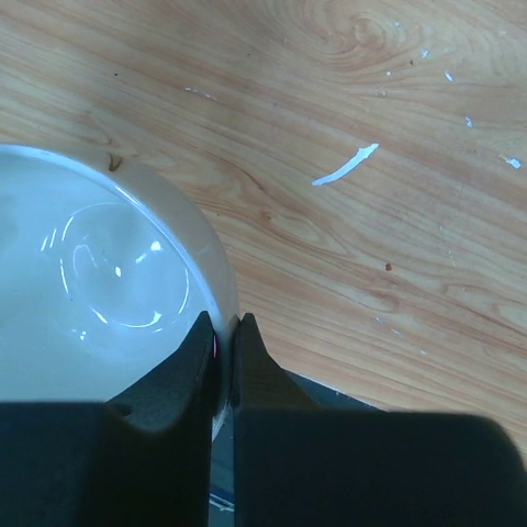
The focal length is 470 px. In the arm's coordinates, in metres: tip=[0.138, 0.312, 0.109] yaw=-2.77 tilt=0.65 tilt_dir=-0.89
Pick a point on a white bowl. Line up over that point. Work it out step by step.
White bowl: pixel (86, 246)
Going straight down, the gripper lands at: (279, 254)
Offset right in the image ≈ -0.063 m
Offset up in the image ≈ 0.017 m
Image right, in the arm's axes = (cos(yaw), sin(yaw)) = (cos(-2.77), sin(-2.77)) = (-0.932, -0.363)
Image up, in the arm's axes = (-sin(yaw), cos(yaw)) = (0.363, -0.932)
Move = offset right × image right + offset up × image up = -0.063 × (-0.932, -0.363) + 0.017 × (0.363, -0.932) = (0.065, 0.007) m
New position = tip + move = (0.138, 0.312) + (0.065, 0.007) = (0.203, 0.319) m
Length of the move = √(0.065² + 0.007²) = 0.065 m
Lined up to begin with (within 0.02 m)? 0.065 ≥ 0.02, so no
